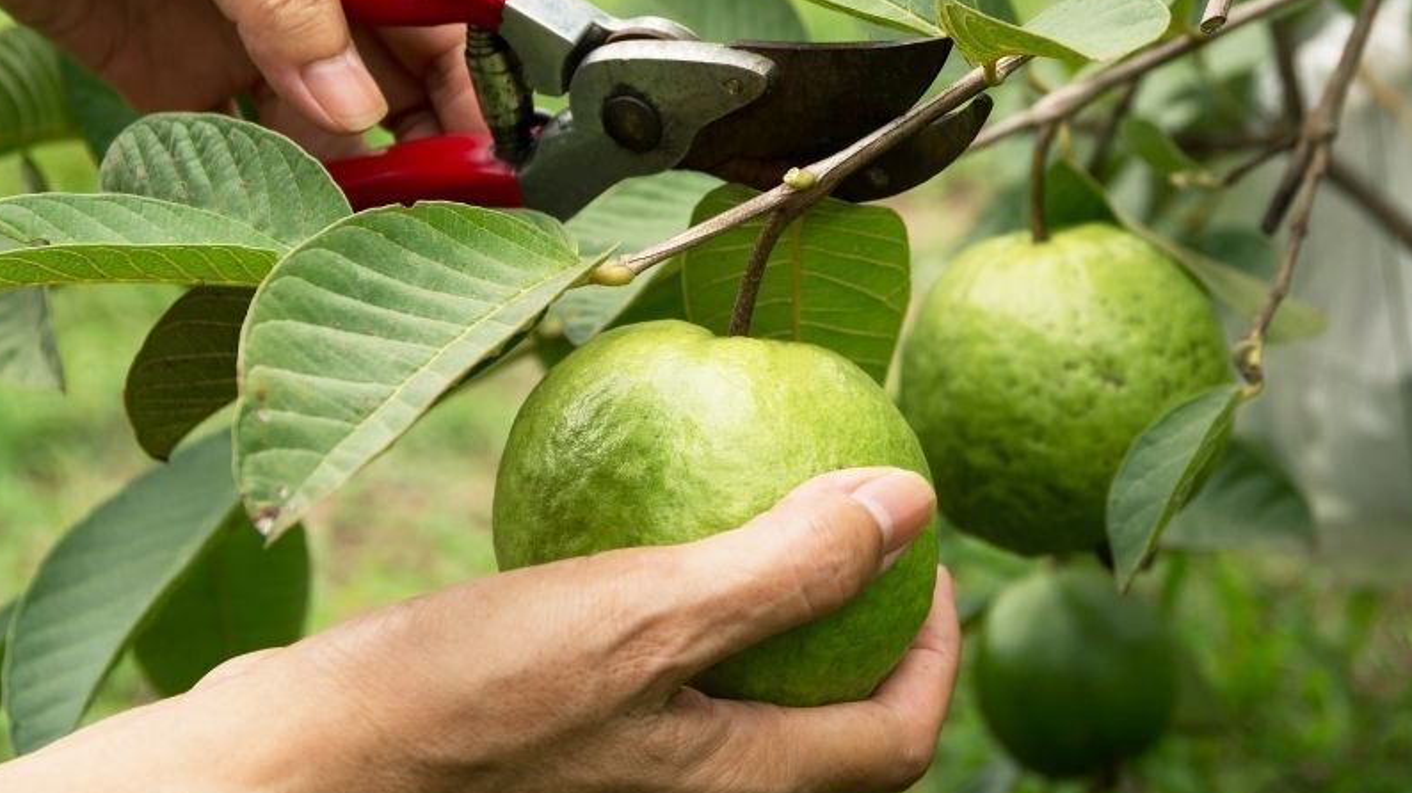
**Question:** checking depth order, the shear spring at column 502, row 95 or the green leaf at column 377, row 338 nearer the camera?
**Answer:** The green leaf.

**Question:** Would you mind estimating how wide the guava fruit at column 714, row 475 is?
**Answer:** Around 8.3 cm.

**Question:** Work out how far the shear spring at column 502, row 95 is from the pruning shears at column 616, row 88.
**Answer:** Around 3.6 cm.

